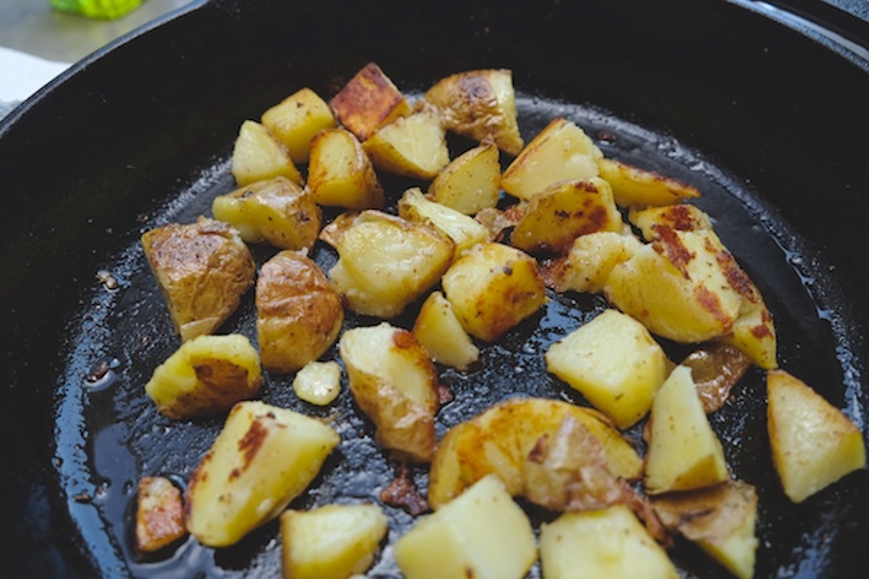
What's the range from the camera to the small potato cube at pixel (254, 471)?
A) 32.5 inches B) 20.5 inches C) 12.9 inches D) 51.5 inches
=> C)
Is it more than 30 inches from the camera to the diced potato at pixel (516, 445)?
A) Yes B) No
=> B)
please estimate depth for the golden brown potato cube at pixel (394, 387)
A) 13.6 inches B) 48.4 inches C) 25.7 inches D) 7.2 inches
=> A)
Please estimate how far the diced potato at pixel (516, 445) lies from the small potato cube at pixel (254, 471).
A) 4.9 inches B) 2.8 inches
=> B)
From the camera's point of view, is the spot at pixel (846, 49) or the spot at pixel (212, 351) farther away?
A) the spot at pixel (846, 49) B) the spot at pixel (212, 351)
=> A)
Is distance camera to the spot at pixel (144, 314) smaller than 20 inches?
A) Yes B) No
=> A)
